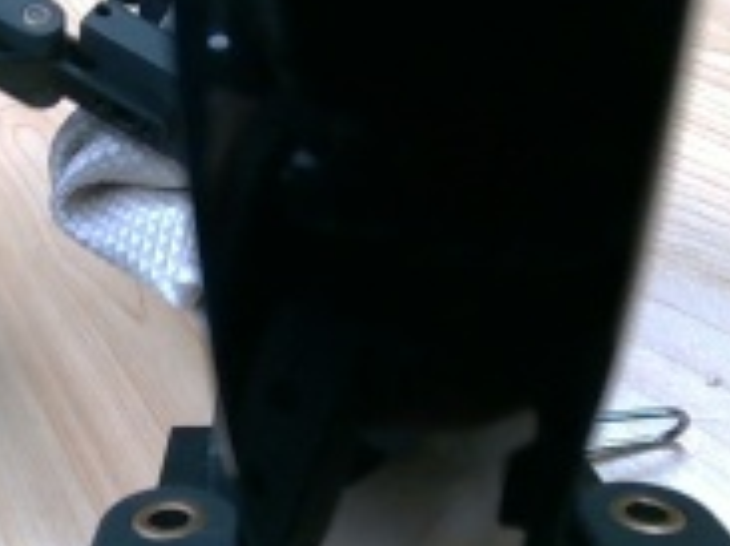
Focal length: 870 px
Question: How far is the spot at (141,149) from where the picture was taken? Measure in meters.
Answer: Approx. 0.166 m

Question: dist the spot at (129,520) to the spot at (133,21)? Measure in meters.
Answer: Approx. 0.106 m

Question: How far away does the spot at (133,21) sit from the point where this was shot? Measure in meters.
Answer: Approx. 0.152 m

Question: From where the camera stands, is the spot at (41,181) or the spot at (129,520) closer?
Answer: The spot at (129,520)

Question: From the camera's point of view, is the spot at (512,500) or the spot at (113,17) farther away?
Answer: The spot at (113,17)

